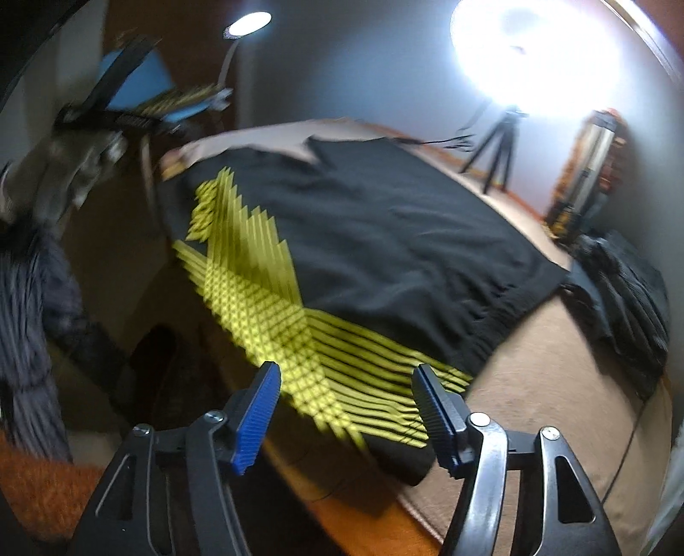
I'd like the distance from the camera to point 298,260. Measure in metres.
About 0.22 metres.
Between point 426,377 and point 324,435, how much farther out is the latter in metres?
About 0.04 metres.
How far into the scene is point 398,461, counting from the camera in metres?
About 0.12 metres.
